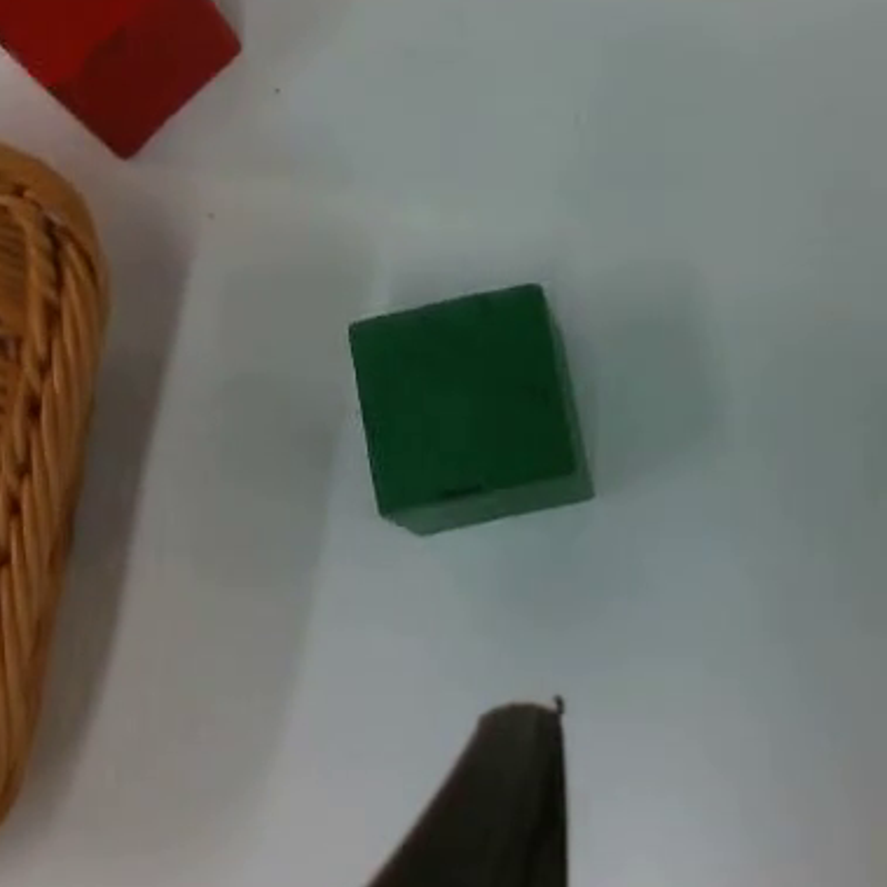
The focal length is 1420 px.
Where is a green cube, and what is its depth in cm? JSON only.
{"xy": [469, 406], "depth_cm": 34.3}
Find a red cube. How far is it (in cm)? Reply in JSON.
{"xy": [90, 3], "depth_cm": 36.8}
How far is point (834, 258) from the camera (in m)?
0.396
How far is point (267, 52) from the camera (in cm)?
41.9
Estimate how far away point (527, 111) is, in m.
0.410
